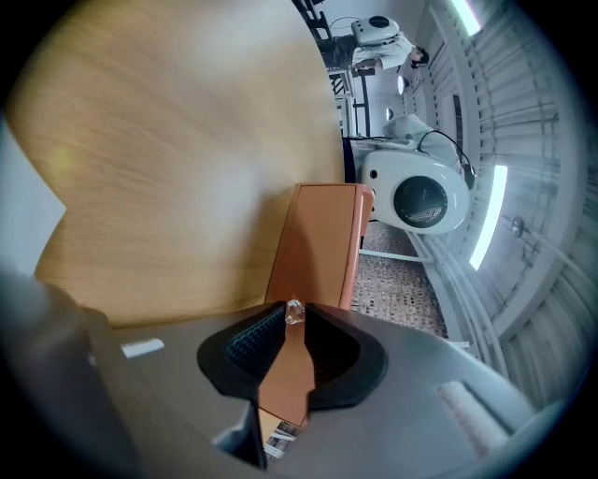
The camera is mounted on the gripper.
How much distance separates the camera from the surface at (x=258, y=297)? No need to be exact.

About 102 mm

Let me check the distance from the surface at (x=336, y=268) to the surface at (x=315, y=201). No need to be exact.

About 63 mm

How far is the surface at (x=364, y=286) from me, looking through this camera? No need to be exact.

About 2076 mm

What distance separates the surface at (x=315, y=201) from the camera? No need to be exact.

About 128 mm

